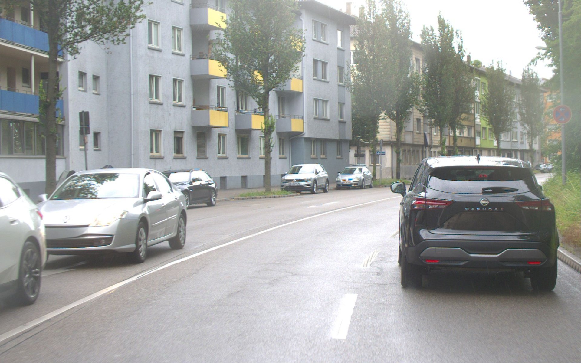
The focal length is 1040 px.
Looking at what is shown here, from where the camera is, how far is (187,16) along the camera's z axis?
178 ft

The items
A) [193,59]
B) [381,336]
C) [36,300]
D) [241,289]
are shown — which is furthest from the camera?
[193,59]

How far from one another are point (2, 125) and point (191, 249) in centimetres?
2429

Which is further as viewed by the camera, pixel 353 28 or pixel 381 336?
pixel 353 28

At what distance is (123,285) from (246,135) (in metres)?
48.5

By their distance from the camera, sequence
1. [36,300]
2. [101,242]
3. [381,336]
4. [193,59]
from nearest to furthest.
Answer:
[381,336]
[36,300]
[101,242]
[193,59]

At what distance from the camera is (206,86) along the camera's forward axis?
58.5 meters

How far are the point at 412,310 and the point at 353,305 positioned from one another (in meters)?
0.65

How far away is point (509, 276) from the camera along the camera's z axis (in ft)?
36.8

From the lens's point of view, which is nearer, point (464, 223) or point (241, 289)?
point (464, 223)

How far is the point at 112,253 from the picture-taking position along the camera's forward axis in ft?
48.5

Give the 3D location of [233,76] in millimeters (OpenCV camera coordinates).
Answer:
(-3050, -5598, 57389)

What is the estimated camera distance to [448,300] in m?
11.3

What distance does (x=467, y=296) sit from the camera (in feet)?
39.2

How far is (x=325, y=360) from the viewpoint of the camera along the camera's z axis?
8.15m

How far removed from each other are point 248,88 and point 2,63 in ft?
76.8

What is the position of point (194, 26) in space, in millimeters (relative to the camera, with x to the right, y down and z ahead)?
(-5023, -8017, 55156)

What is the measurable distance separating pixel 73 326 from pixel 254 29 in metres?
42.1

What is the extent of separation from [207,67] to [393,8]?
2682cm

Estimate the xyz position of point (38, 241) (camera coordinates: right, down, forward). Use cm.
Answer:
(-267, 68, 1107)

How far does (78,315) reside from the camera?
10565 mm

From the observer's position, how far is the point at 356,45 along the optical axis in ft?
259

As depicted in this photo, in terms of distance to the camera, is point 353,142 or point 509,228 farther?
point 353,142
